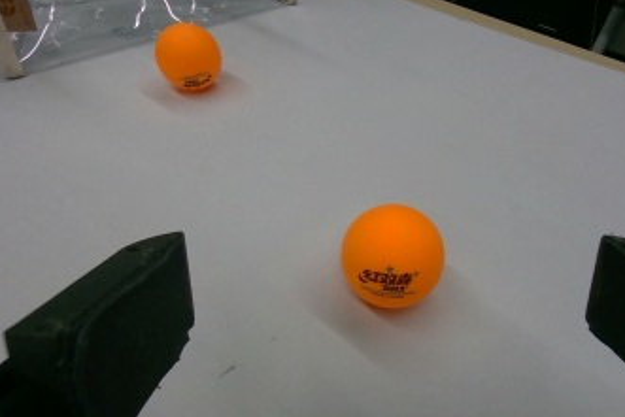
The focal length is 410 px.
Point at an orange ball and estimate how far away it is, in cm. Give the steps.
Position in the image: (185, 48)
Endpoints: (155, 56), (221, 56)
Size in pixels = 221 - 155 = 66 px
Real size ≈ 3.9 cm
Depth = focal length × real size / size in pixels = 410 × 3.9 / 66 = 24.2 cm
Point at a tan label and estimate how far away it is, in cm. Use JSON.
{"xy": [17, 25], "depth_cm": 26.2}
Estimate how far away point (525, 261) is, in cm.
19.2
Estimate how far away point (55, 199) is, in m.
0.195
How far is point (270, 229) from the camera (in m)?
0.193
